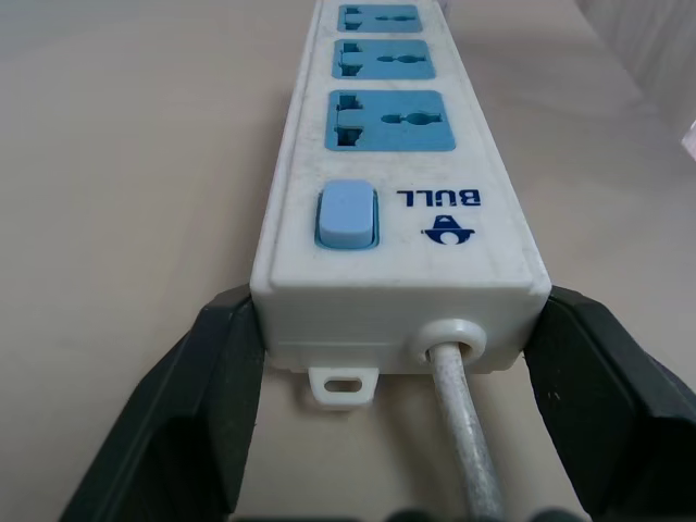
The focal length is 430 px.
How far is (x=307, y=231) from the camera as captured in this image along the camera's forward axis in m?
0.09

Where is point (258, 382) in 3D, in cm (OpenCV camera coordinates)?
(-1.8, 2.5, 8.8)

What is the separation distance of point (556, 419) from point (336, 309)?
0.149 ft

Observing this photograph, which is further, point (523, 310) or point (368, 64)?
point (368, 64)

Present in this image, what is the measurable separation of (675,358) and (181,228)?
169 mm

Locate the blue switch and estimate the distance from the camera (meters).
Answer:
(346, 213), 0.089 meters

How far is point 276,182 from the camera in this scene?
0.10 meters

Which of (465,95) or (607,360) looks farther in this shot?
(465,95)

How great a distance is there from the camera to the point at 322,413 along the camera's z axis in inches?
4.30

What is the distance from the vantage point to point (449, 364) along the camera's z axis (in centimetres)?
8.6

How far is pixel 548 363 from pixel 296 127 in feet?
0.29

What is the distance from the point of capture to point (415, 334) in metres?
0.09

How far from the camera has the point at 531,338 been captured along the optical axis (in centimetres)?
8.9

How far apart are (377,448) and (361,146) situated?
0.08 meters

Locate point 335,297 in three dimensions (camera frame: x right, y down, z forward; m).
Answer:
(-0.002, 0.007, 0.083)

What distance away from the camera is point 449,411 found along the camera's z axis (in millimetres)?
84

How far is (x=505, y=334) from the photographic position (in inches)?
3.45
